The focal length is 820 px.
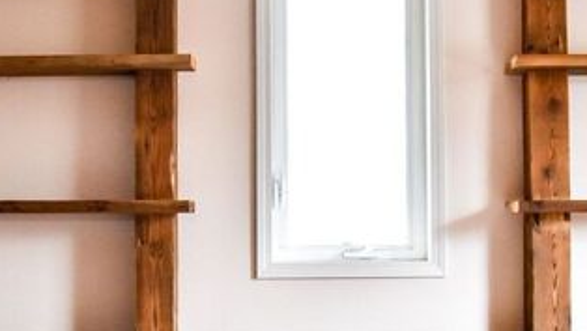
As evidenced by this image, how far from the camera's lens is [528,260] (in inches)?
126

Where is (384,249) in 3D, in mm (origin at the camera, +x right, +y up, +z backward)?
(368, -342, -3332)

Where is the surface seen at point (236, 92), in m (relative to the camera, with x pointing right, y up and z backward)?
(-0.23, 0.29, -3.30)

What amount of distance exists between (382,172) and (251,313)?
78 centimetres

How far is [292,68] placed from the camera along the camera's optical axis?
3393 millimetres

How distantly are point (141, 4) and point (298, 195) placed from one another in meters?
0.98

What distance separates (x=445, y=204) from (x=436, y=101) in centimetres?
41

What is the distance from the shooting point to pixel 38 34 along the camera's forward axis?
3328 millimetres

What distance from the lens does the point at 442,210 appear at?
10.7ft

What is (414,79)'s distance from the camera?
3370mm

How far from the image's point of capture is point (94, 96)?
329cm

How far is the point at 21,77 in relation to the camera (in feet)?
10.8

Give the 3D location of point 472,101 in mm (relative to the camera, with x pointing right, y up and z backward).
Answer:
(715, 253, -3307)

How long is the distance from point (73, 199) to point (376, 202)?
3.99 ft

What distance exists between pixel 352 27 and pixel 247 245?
100 centimetres

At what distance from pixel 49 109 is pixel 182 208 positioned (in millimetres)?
732

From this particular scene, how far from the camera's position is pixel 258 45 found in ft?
10.8

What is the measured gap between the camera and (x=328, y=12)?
343cm
